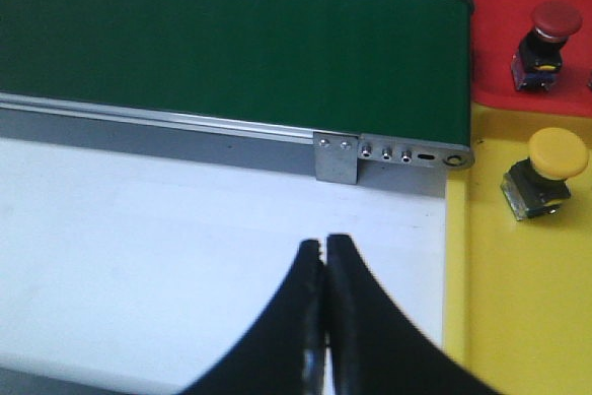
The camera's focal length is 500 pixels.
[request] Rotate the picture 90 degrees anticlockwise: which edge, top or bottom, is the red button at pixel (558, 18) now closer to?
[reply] top
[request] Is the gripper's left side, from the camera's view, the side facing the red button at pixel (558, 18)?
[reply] no
